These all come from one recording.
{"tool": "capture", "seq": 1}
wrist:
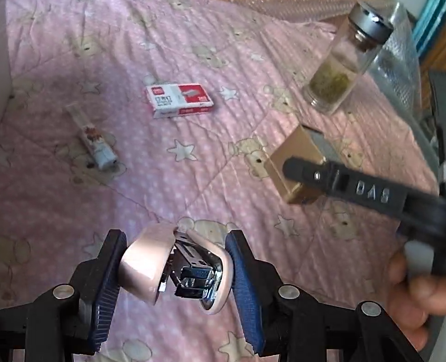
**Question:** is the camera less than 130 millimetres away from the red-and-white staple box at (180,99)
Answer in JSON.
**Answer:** {"result": false}

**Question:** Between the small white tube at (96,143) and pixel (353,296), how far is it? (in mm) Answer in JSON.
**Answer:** {"result_mm": 299}

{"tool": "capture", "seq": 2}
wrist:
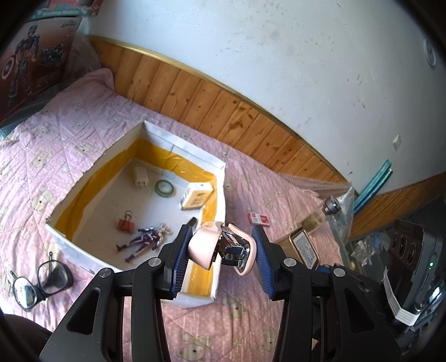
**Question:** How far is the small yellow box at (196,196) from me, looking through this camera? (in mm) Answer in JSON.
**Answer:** {"result_mm": 374}

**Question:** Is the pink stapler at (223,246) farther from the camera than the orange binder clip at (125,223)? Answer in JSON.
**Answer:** {"result": false}

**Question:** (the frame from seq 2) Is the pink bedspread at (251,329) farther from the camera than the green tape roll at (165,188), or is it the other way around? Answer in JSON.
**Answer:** {"result": "green tape roll"}

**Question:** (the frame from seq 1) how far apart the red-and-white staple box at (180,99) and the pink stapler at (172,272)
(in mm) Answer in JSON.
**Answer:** {"result_mm": 228}

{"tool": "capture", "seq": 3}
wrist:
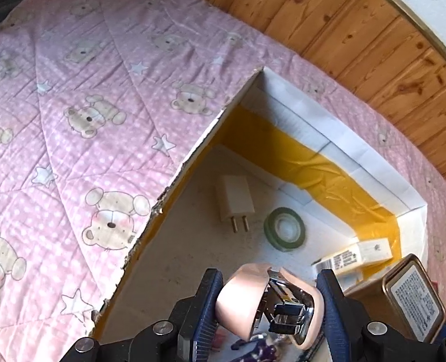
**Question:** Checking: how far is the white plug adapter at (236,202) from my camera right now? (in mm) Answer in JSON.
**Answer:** {"result_mm": 259}

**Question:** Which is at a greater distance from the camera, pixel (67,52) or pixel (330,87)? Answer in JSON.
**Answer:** {"result": "pixel (330,87)"}

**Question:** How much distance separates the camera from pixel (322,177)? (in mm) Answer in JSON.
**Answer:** {"result_mm": 270}

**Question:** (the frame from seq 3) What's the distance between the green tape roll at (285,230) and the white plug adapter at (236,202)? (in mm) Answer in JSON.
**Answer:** {"result_mm": 67}

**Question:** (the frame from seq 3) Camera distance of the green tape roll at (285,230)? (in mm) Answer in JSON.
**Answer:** {"result_mm": 282}

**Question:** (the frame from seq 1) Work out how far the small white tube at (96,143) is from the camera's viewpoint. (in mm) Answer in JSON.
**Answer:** {"result_mm": 233}

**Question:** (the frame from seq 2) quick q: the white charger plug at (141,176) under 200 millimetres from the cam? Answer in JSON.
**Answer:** {"result": false}

